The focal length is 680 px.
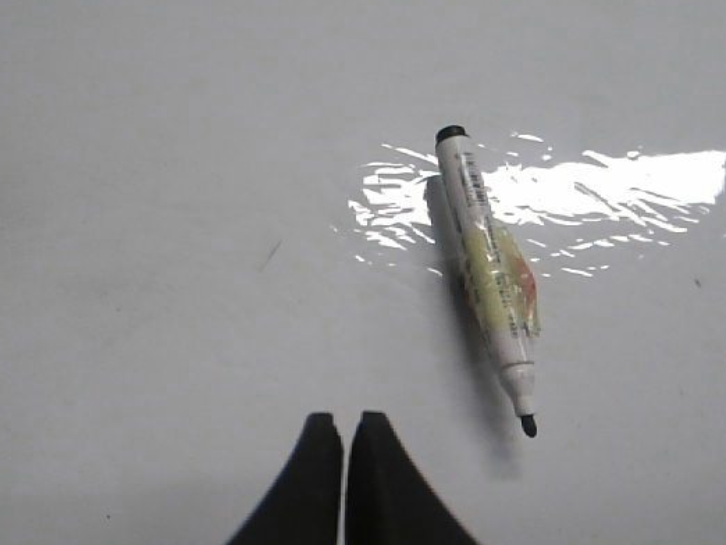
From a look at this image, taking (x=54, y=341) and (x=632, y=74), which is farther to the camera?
(x=632, y=74)

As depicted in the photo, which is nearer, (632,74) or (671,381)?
(671,381)

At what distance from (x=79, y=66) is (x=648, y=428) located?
300 millimetres

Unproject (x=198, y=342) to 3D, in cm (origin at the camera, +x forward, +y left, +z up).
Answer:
(28.0, 6.8, -2.9)

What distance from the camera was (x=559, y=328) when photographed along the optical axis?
0.288 m

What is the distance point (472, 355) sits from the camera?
0.282m

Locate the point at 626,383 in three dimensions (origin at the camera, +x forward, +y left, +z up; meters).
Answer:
(0.280, -0.106, -0.044)

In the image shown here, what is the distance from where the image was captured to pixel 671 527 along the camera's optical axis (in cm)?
26.1

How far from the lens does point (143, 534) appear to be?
253mm

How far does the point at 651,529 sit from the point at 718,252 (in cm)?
12.2

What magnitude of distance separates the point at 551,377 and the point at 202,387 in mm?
140

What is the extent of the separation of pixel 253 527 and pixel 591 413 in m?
0.224

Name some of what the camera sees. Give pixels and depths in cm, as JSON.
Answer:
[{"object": "uncapped marker", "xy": [491, 274], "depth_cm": 26.5}, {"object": "whiteboard", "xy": [110, 239], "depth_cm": 29.5}]

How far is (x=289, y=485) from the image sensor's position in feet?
0.287

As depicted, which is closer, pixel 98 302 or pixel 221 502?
pixel 221 502

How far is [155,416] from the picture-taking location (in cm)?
26.8

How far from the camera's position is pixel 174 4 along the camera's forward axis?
34.4 centimetres

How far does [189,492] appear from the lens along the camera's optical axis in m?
0.259
